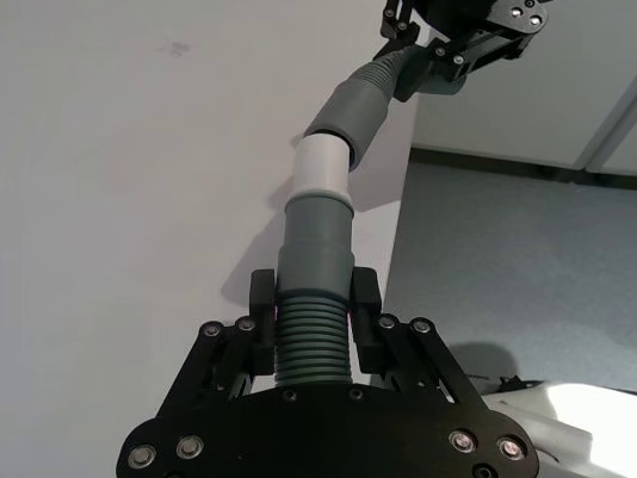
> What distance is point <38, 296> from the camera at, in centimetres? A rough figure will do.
27 cm
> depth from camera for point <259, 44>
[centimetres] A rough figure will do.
39 cm
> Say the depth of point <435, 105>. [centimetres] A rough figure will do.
114 cm
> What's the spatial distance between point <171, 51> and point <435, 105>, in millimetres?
866 mm
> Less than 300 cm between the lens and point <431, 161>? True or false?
true
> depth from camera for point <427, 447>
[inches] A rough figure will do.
4 in
